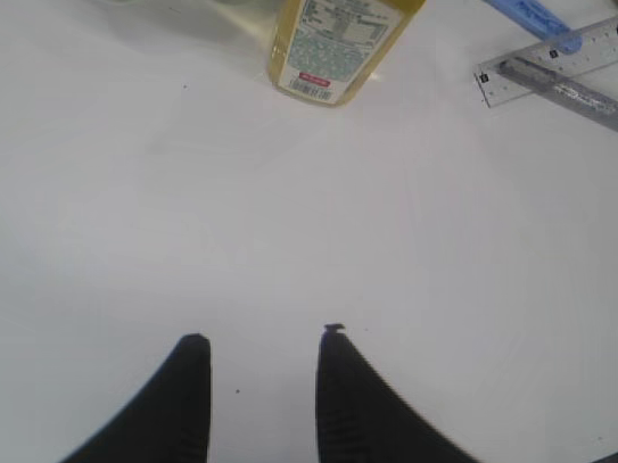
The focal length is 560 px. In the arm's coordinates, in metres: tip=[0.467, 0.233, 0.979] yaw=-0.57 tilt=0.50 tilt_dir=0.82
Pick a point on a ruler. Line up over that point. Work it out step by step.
Ruler: at (596, 55)
Spot straight below the gripper: (225, 324)
Gap right in the image ≈ 0.243 m
Gap up in the image ≈ 0.176 m
Image right, in the arm's axes = (cos(yaw), sin(yaw)) = (cos(-0.57), sin(-0.57)) = (0.842, -0.540)
Image up, in the arm's axes = (-sin(yaw), cos(yaw)) = (0.540, 0.842)
Move = gap right × image right + gap up × image up = 0.243 × (0.842, -0.540) + 0.176 × (0.540, 0.842) = (0.300, 0.017) m
Goal = tip + move = (0.467, 0.233) + (0.300, 0.017) = (0.767, 0.250) m
Length of the move = √(0.300² + 0.017²) = 0.300 m
Lined up before moving (within 0.02 m)? 0.300 ≥ 0.02, so no
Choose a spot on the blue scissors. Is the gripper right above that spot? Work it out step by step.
Blue scissors: at (528, 9)
Spot straight below the gripper: (225, 324)
Gap right in the image ≈ 0.192 m
Gap up in the image ≈ 0.200 m
Image right, in the arm's axes = (cos(yaw), sin(yaw)) = (cos(-0.57), sin(-0.57)) = (0.842, -0.540)
Image up, in the arm's axes = (-sin(yaw), cos(yaw)) = (0.540, 0.842)
Move = gap right × image right + gap up × image up = 0.192 × (0.842, -0.540) + 0.200 × (0.540, 0.842) = (0.270, 0.065) m
Goal = tip + move = (0.467, 0.233) + (0.270, 0.065) = (0.737, 0.298) m
Length of the move = √(0.270² + 0.065²) = 0.278 m
Lined up (within 0.02 m)? 0.278 ≥ 0.02, so no
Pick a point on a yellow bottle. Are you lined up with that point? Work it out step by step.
Yellow bottle: at (340, 18)
Spot straight below the gripper: (225, 324)
Gap right in the image ≈ 0.045 m
Gap up in the image ≈ 0.137 m
Image right, in the arm's axes = (cos(yaw), sin(yaw)) = (cos(-0.57), sin(-0.57)) = (0.842, -0.540)
Image up, in the arm's axes = (-sin(yaw), cos(yaw)) = (0.540, 0.842)
Move = gap right × image right + gap up × image up = 0.045 × (0.842, -0.540) + 0.137 × (0.540, 0.842) = (0.112, 0.091) m
Goal = tip + move = (0.467, 0.233) + (0.112, 0.091) = (0.579, 0.324) m
Length of the move = √(0.112² + 0.091²) = 0.144 m
Lined up (within 0.02 m)? 0.144 ≥ 0.02, so no
